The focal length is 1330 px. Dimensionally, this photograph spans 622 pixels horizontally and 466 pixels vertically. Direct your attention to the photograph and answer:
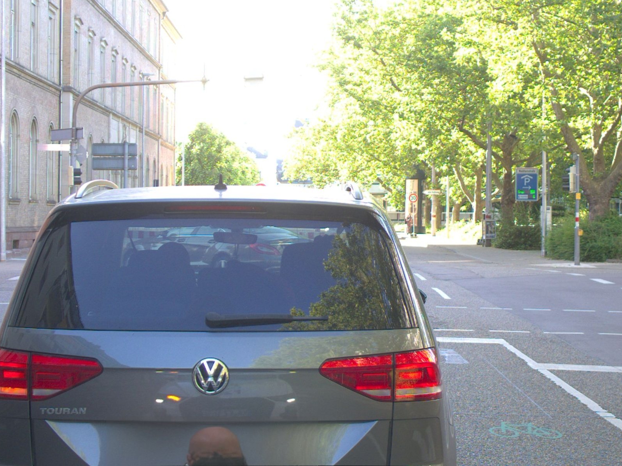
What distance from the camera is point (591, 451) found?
28.8 feet

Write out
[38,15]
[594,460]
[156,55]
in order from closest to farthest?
[594,460] → [38,15] → [156,55]

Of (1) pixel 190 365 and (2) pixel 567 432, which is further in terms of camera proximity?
(2) pixel 567 432

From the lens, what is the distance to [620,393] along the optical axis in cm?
1178

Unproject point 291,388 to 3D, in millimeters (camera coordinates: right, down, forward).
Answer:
(-63, 506, 4375)

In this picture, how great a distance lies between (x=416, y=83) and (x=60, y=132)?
73.2ft

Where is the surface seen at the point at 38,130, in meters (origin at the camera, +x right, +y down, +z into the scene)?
(-8.88, -3.31, 43.27)

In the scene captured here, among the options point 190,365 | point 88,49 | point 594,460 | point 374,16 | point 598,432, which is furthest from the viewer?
point 374,16

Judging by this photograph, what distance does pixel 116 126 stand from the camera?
58.0 meters

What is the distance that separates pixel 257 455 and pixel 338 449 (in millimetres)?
274

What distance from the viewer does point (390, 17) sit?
64846 mm

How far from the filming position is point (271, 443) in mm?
4403

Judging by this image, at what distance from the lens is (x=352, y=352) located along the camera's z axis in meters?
4.40

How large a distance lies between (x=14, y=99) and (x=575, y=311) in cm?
2350

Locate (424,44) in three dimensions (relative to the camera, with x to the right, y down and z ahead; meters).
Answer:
(5.04, -8.30, 59.13)

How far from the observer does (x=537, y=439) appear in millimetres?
9219

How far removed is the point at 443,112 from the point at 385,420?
2347 inches

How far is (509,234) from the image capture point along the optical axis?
6228cm

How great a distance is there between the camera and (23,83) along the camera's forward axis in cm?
4117

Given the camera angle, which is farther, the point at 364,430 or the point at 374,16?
the point at 374,16

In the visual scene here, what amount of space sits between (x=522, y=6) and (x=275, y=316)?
3797cm

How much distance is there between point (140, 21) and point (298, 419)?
62178 mm

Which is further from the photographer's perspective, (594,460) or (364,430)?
(594,460)
